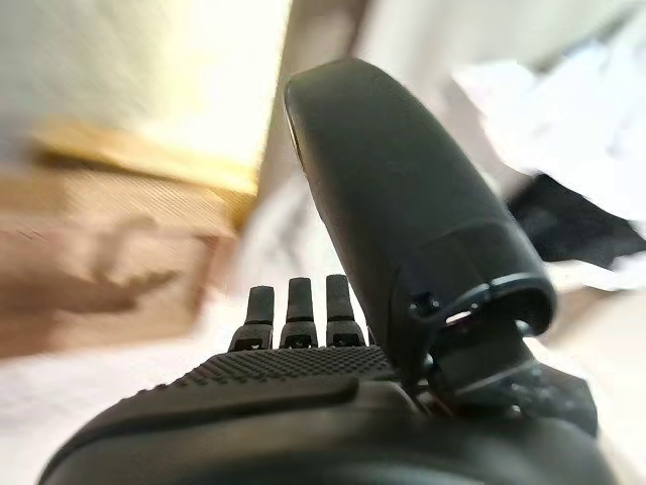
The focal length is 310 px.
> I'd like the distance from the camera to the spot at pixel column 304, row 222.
It's about 49.0 centimetres away.
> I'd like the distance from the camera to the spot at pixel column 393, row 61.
It's about 33.1 centimetres away.
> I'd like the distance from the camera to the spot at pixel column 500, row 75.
It's about 30.8 centimetres away.
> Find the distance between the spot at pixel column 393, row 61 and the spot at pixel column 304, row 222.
The distance is about 25.2 centimetres.
